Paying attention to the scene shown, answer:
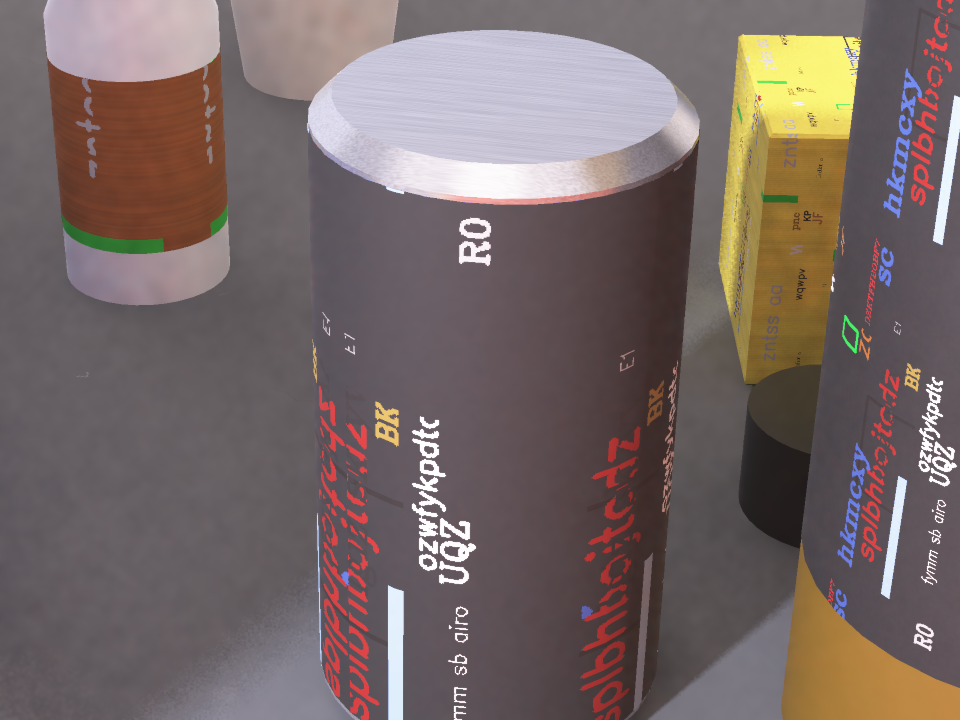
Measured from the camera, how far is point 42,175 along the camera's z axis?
0.59m

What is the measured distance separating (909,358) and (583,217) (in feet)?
0.18

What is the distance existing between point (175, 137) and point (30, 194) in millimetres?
93

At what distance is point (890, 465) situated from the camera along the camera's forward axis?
0.33 m

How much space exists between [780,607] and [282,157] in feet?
0.82

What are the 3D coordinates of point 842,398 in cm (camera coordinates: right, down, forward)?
(6.1, 0.6, 33.9)

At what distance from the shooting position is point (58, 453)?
0.47m

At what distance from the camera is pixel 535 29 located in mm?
706

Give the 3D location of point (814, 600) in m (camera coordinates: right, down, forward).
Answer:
(0.060, 0.043, 0.362)

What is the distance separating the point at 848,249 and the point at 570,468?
0.192 feet

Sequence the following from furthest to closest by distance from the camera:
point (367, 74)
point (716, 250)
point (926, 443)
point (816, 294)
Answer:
1. point (716, 250)
2. point (816, 294)
3. point (367, 74)
4. point (926, 443)

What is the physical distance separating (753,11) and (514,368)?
16.79 inches

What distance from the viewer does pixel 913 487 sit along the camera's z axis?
0.33 m

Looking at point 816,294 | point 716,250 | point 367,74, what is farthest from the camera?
point 716,250

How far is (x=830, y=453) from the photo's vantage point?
1.139 ft

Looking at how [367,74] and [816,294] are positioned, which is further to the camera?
[816,294]

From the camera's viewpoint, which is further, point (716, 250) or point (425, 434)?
point (716, 250)

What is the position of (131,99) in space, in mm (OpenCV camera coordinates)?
(-86, -64, 499)

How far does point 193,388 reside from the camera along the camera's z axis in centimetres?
49.2

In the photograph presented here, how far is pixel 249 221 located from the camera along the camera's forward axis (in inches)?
22.48

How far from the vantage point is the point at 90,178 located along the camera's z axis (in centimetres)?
51.2

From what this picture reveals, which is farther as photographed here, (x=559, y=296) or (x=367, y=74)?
(x=367, y=74)
